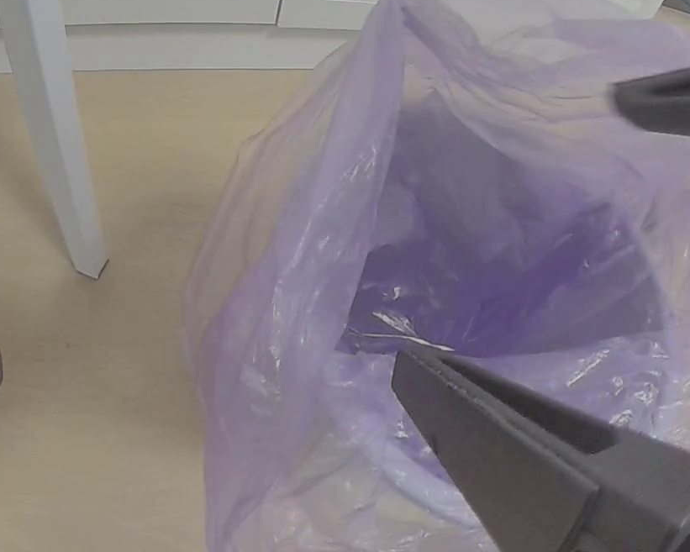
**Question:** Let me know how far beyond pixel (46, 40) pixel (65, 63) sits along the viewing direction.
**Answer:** 24 mm

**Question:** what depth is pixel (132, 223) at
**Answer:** 408 mm

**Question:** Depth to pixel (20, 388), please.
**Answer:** 305 mm

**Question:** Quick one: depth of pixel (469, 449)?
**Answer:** 88 mm

